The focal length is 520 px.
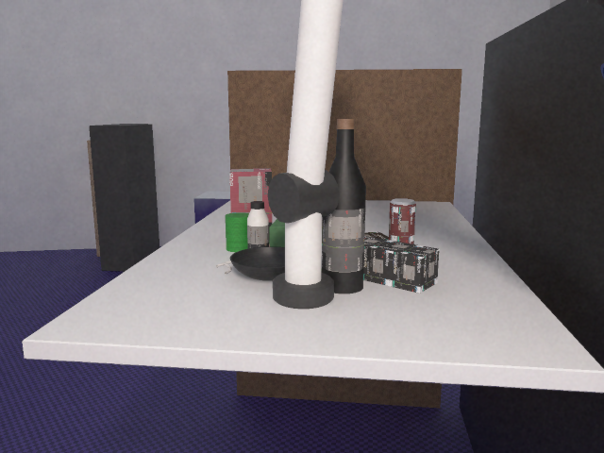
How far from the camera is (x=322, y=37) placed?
75.2 cm

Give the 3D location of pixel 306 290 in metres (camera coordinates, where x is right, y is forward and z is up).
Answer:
(0.007, 0.841, -0.102)

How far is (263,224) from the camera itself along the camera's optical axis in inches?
44.13

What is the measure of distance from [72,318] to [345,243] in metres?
0.46

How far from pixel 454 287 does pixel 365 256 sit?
0.17 metres

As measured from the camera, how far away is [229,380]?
7.254ft

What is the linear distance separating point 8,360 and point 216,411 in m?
1.10

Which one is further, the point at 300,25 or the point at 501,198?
the point at 501,198

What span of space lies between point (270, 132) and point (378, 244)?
978 mm

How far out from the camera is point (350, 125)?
0.88 m

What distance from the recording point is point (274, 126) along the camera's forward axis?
1850 mm

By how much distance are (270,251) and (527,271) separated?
621mm

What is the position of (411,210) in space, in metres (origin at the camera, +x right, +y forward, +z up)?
(0.220, 1.057, 0.031)

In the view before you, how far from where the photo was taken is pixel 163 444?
5.882ft

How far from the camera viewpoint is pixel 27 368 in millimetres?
2315

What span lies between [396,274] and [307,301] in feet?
0.64

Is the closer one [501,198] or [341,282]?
[341,282]

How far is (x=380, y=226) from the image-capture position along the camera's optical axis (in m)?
1.44

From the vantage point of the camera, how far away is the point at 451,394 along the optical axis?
83.05 inches

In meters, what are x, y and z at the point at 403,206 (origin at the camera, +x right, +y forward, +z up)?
(0.204, 1.052, 0.041)

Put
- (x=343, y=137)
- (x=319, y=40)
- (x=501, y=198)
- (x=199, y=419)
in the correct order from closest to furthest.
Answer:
(x=319, y=40) < (x=343, y=137) < (x=501, y=198) < (x=199, y=419)

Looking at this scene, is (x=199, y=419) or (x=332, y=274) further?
(x=199, y=419)

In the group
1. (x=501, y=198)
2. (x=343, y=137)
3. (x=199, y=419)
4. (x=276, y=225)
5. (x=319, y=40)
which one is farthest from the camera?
(x=199, y=419)
